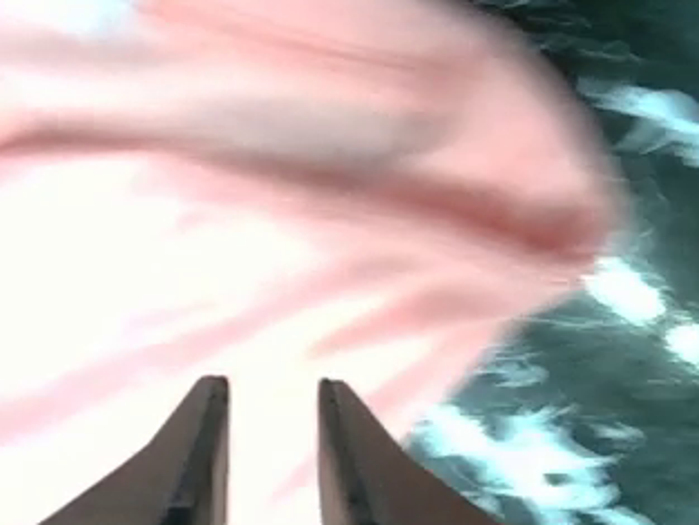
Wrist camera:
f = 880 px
> depth of point column 432, row 117
A: 1047 mm
B: 336 mm
C: 593 mm
D: 191 mm
D
> What distance is there between point column 671, row 108 and point column 425, row 222?
A: 229 mm
B: 112 mm
C: 54 mm
D: 27 mm
C
> i need the depth for point column 671, row 108
A: 50 mm
B: 95 mm
C: 179 mm
C
> How much is the distance from point column 226, row 258 to point column 228, row 7?
A: 64 mm
B: 33 mm
A
> Please report the distance between the lens and point column 226, row 258.
A: 40 mm
B: 224 mm
C: 72 mm
D: 127 mm
B
> What depth would a depth sensor at the camera report for point column 425, row 222?
A: 688 mm
B: 367 mm
C: 196 mm
D: 1290 mm
C
> From point column 432, row 117, how far is point column 99, row 340?
A: 76 mm
B: 47 mm
C: 29 mm
D: 124 mm
D
> By how much does the camera's distance to point column 99, row 340 exceed its distance to point column 228, row 7?
A: 43 mm
B: 90 mm
C: 62 mm
D: 129 mm
C
